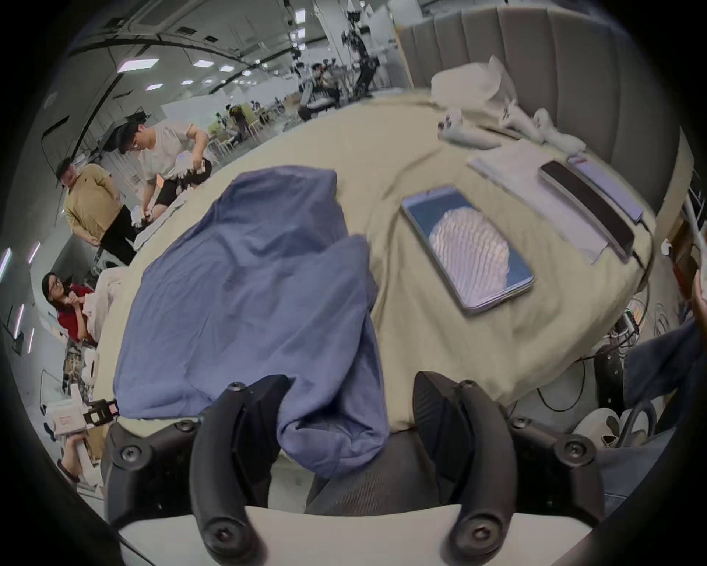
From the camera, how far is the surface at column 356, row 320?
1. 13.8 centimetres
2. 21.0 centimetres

1

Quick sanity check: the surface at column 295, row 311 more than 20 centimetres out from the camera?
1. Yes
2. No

2

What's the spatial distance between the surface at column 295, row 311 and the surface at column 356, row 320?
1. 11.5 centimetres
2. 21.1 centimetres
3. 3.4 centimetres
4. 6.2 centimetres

4

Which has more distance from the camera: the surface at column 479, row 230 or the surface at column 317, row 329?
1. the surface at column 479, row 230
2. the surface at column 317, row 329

1

